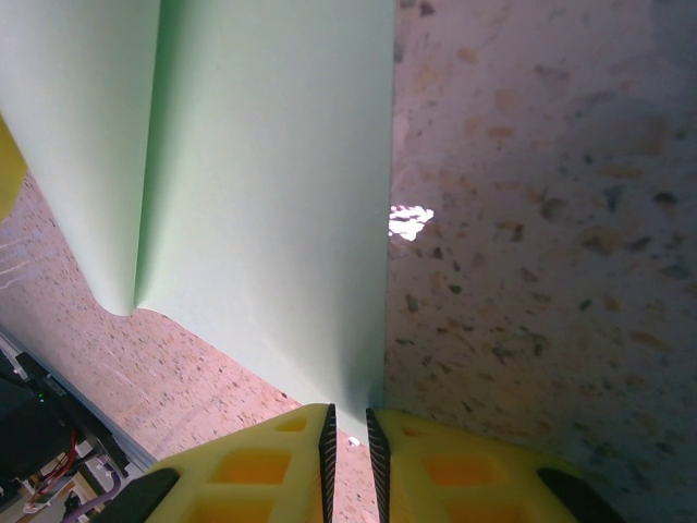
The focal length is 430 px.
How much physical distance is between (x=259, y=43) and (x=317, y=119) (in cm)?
1.4

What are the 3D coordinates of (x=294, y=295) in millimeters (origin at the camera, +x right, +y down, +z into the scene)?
(-11, 6, 87)

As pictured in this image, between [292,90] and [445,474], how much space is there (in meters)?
0.064

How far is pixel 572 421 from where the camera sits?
6.0cm

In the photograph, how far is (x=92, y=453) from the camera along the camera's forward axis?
0.422 m

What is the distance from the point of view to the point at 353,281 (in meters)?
0.074

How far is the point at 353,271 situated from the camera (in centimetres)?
7.2

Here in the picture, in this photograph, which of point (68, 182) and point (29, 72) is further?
point (68, 182)

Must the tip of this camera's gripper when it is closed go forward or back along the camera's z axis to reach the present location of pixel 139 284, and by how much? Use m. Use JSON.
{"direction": "forward", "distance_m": 0.043}

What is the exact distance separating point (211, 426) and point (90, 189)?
0.114 metres

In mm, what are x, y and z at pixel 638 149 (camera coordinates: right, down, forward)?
(27, -11, 39)

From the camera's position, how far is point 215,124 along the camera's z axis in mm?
75

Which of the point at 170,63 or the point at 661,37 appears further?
the point at 170,63

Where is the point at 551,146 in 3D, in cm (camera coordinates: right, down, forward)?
(2.1, -1.2, 4.4)

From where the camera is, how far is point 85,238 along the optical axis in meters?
0.107

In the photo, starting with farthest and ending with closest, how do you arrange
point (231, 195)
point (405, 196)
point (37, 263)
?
point (37, 263) > point (231, 195) > point (405, 196)

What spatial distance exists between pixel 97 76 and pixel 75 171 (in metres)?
0.026

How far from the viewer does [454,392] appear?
2.83 inches

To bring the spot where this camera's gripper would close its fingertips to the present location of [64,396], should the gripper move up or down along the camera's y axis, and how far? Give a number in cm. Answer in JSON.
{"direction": "down", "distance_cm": 8.9}

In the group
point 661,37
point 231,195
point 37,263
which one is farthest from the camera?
point 37,263

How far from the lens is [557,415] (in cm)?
6.1

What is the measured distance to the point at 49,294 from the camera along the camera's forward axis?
240 millimetres

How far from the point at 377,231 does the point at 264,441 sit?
4.0 centimetres

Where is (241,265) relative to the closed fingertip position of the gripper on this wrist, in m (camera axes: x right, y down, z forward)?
(-0.025, -0.035, 0.001)

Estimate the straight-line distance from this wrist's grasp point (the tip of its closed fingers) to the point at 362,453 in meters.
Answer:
0.016

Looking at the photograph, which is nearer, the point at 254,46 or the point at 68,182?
the point at 254,46

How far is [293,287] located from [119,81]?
0.047 meters
